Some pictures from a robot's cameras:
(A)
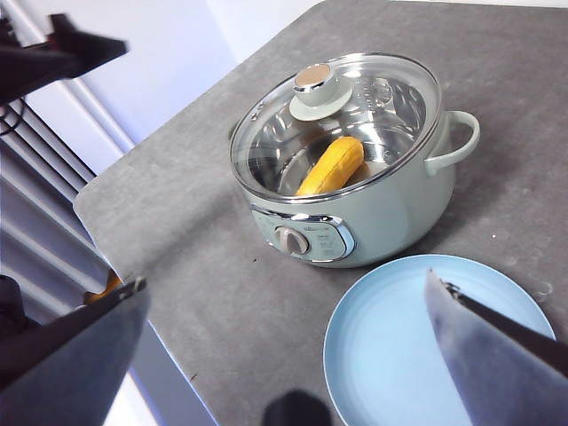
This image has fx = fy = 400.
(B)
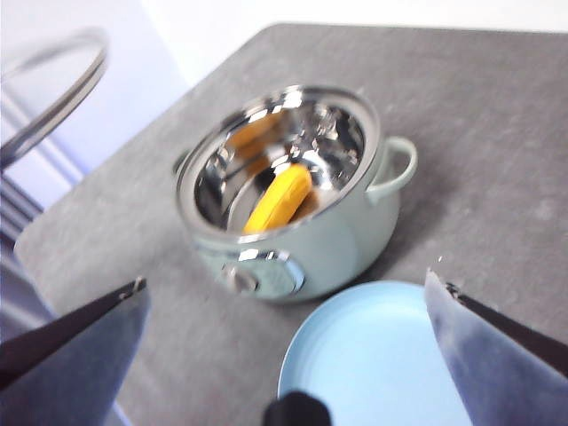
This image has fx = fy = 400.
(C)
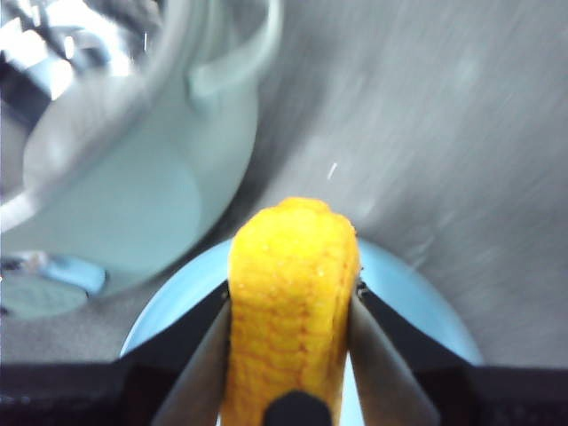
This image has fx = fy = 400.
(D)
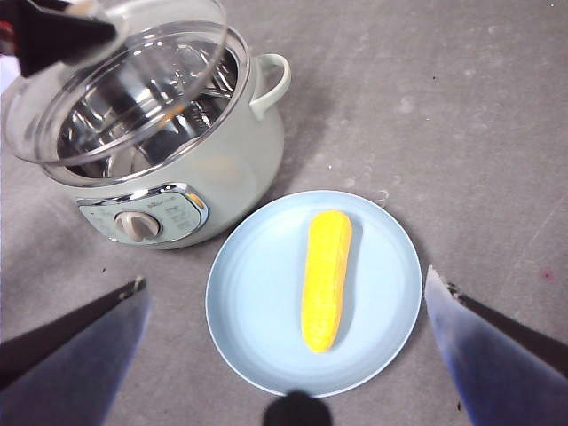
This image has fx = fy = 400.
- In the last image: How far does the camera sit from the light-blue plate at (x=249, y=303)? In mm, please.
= 388
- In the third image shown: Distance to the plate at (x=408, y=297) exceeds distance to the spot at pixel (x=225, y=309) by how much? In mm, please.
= 120
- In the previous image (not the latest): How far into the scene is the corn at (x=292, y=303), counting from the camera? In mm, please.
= 102
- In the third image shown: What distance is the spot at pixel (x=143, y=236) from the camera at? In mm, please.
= 200
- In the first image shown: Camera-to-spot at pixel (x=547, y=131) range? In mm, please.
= 494
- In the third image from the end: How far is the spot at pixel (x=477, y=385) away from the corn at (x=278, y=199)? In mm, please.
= 372
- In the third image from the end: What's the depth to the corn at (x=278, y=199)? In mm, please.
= 466
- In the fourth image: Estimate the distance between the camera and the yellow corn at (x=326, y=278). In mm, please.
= 351
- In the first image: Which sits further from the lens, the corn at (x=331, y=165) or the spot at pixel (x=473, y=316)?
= corn at (x=331, y=165)
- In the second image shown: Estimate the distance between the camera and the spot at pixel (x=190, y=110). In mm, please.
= 868
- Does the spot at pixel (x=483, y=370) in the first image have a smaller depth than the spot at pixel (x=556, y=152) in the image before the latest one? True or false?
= True.
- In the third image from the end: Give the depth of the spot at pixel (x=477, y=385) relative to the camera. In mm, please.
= 104
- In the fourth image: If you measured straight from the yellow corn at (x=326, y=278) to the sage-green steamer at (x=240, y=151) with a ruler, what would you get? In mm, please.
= 143
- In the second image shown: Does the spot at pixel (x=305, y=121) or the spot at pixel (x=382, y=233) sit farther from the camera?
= spot at pixel (x=305, y=121)
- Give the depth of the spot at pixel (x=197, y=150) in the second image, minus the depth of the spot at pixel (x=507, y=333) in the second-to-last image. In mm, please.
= 270
